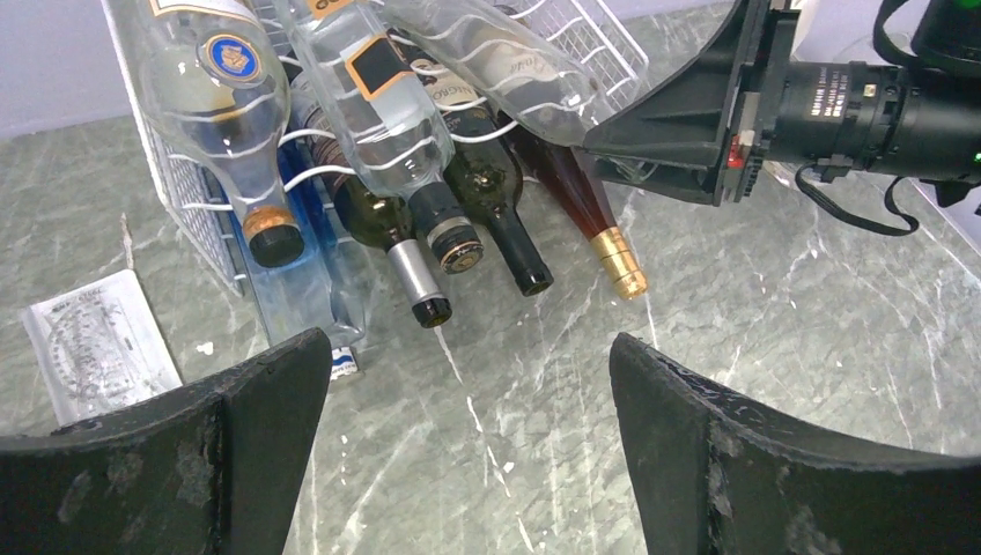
Scanning this photo from bottom to top, which of the black cap at [277, 242] or the bottle at [203, 68] do you reach last?

the bottle

Would a small pan to the left move the black cap at [277, 242] closer to the edge of the picture?

no

